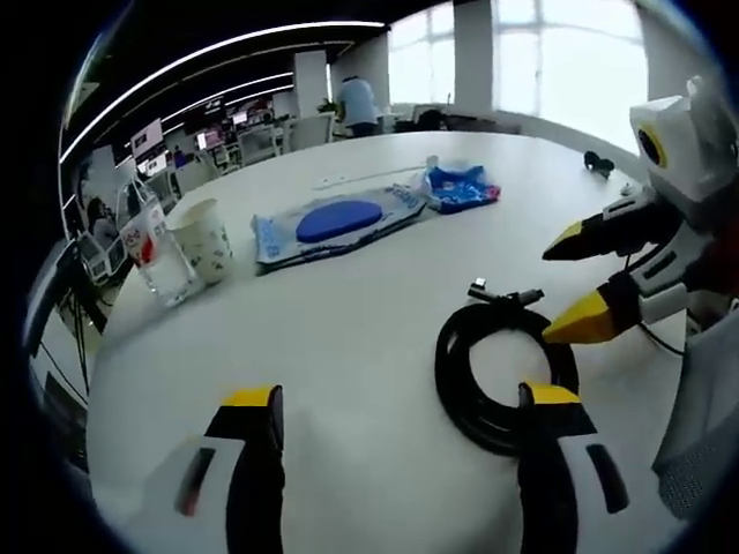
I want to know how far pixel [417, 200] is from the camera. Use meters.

0.299 m.

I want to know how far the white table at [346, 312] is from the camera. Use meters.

0.191 m.

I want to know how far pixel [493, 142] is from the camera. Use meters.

0.841 m.

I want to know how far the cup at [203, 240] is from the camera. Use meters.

0.189 m.

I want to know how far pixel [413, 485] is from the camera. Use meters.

0.096 m.

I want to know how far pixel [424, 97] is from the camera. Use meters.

2.988 m.

